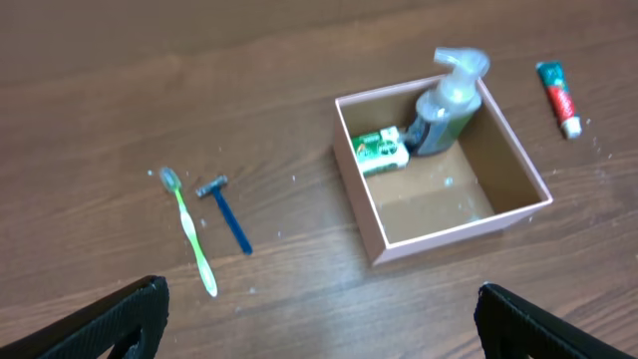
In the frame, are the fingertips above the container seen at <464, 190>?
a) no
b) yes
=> a
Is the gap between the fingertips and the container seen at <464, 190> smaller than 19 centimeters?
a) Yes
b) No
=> b
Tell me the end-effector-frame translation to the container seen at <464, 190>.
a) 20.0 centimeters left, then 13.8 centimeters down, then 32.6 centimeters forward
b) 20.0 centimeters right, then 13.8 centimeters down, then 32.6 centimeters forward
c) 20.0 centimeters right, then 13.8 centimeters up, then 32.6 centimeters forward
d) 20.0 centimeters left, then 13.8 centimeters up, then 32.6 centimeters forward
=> b
